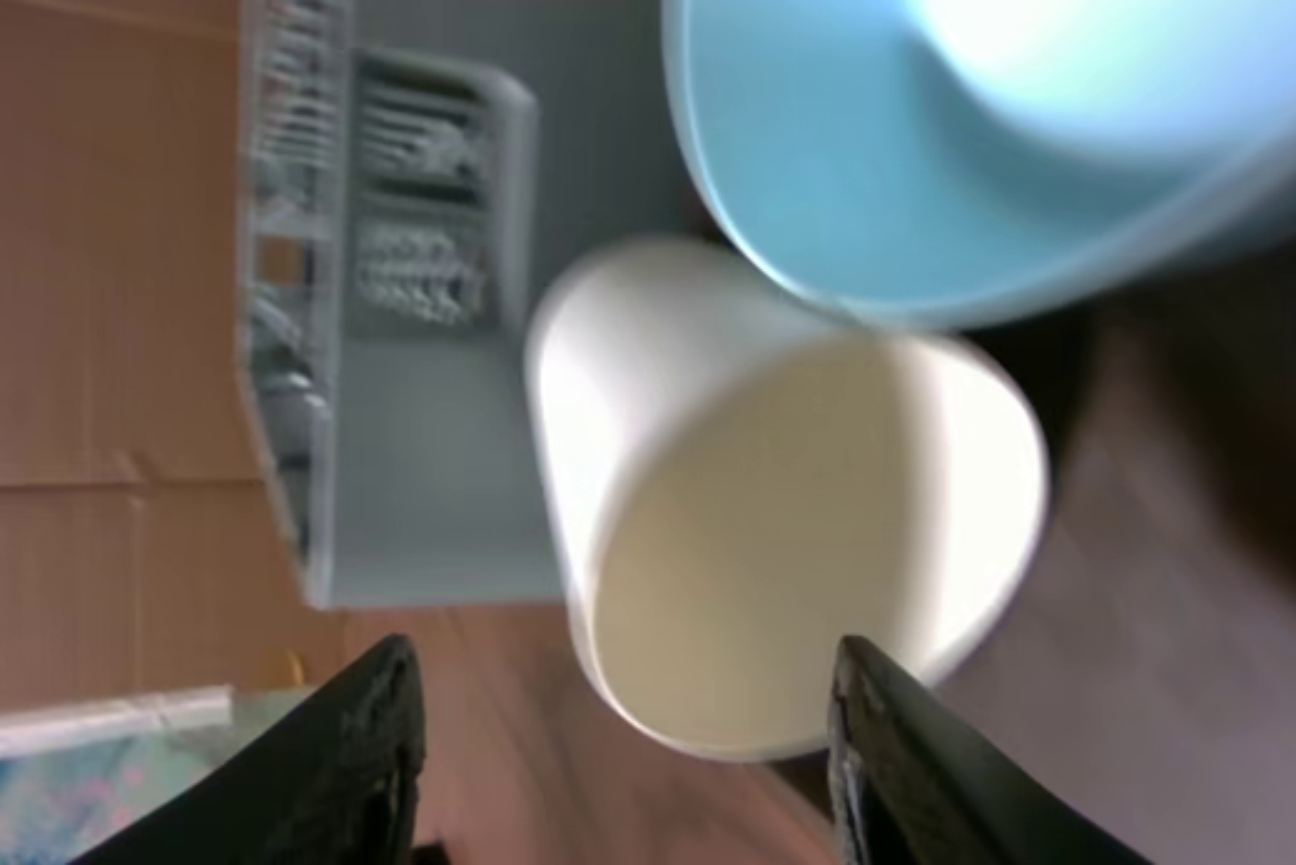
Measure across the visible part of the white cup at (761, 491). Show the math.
Real span ≈ 6.8 cm
Edge pixels: (665, 743), (828, 317)
Apparent span = √((828 − 665)² + (743 − 317)²) = 456 px
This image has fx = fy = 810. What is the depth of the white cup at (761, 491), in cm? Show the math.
Distance = focal length × real span / apparent span = 810 × 6.8 / 456 = 12.1 cm
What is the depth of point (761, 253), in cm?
11.7
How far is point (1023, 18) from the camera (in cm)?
13.0
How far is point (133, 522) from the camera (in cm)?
70.0
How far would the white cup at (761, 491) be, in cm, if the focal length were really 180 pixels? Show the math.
Distance = focal length × real span / apparent span = 180 × 6.8 / 456 = 2.7 cm
